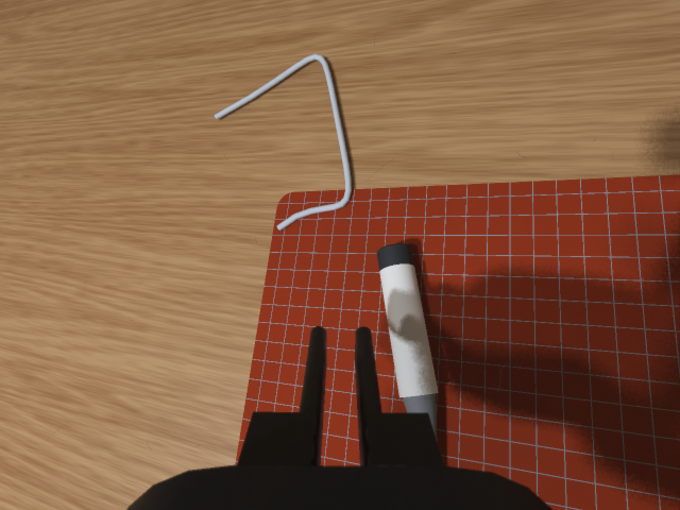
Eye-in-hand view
Query: How far forward is the marker, measured from the fingertips along where the gripper points?
Options: 32 millimetres | 56 millimetres
Result: 32 millimetres
Query: Which way is the point at column 208, row 113 from the hand, and how far along each of the hand's axes?
Options: right: 99 millimetres, up: 86 millimetres, forward: 184 millimetres | left: 99 millimetres, down: 86 millimetres, forward: 184 millimetres | left: 99 millimetres, up: 86 millimetres, forward: 184 millimetres | right: 99 millimetres, down: 86 millimetres, forward: 184 millimetres
Result: left: 99 millimetres, up: 86 millimetres, forward: 184 millimetres
Query: Could you tell me how far to the left or right the marker is from the fingers?
Options: left: 31 millimetres | right: 31 millimetres
Result: right: 31 millimetres
Query: Could you tell me the side and height adjustment to line the gripper up with the point at column 666, row 179?
Options: right: 150 millimetres, up: 56 millimetres | right: 150 millimetres, down: 56 millimetres | left: 150 millimetres, down: 56 millimetres | left: 150 millimetres, up: 56 millimetres
Result: right: 150 millimetres, up: 56 millimetres
Query: Compared with the jaws, is the point at column 576, row 313 on the left or the right?
Options: left | right
Result: right
Query: How far away from the viewer does the point at column 666, row 179 sit?
Options: 185 millimetres | 100 millimetres | 55 millimetres
Result: 185 millimetres
Query: How much distance separates the camera from the point at column 576, row 313?
Options: 181 millimetres | 84 millimetres
Result: 181 millimetres
